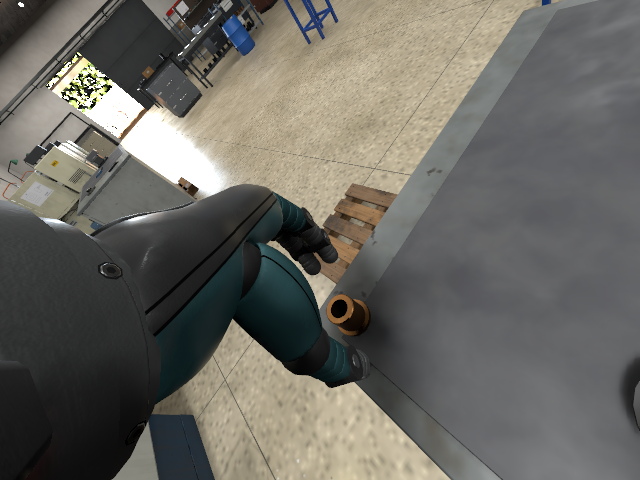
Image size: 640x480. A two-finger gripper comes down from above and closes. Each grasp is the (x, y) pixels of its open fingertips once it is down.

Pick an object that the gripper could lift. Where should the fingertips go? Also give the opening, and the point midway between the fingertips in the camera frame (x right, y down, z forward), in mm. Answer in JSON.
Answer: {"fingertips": [[340, 339], [364, 295]], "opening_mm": 53, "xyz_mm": [36, 84, 285]}

